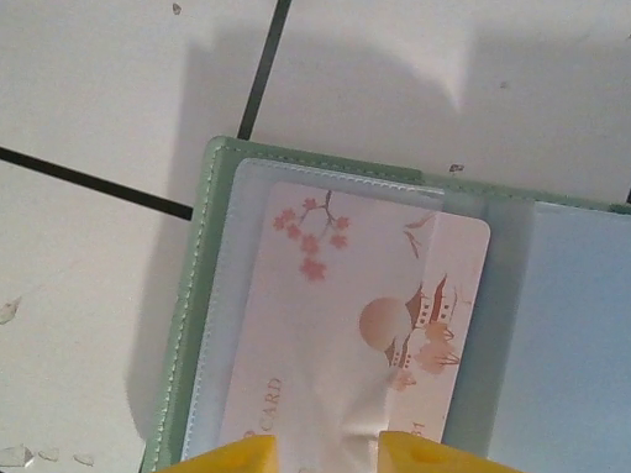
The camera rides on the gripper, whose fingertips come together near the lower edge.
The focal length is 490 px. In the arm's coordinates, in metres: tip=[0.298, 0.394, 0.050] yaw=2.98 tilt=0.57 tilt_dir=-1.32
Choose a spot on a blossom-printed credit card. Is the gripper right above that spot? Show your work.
Blossom-printed credit card: pixel (363, 285)
Going straight down, the gripper lands at: (360, 417)
Error right in the picture: about 0.001 m
Error up in the picture: about 0.035 m
Picture right, in the arm's axes = (cos(yaw), sin(yaw)) = (cos(2.98), sin(2.98)) = (-0.987, 0.161)
Picture up, in the arm's axes = (-sin(yaw), cos(yaw)) = (-0.161, -0.987)
Move = error right * picture right + error up * picture up = 0.001 * (-0.987, 0.161) + 0.035 * (-0.161, -0.987) = (-0.007, -0.034) m
Target = tip + move = (0.298, 0.394) + (-0.007, -0.034) = (0.291, 0.360) m
Distance to move = sqrt((-0.007)^2 + (-0.034)^2) = 0.035 m
Lined up (within 0.02 m)? 0.035 >= 0.02, so no
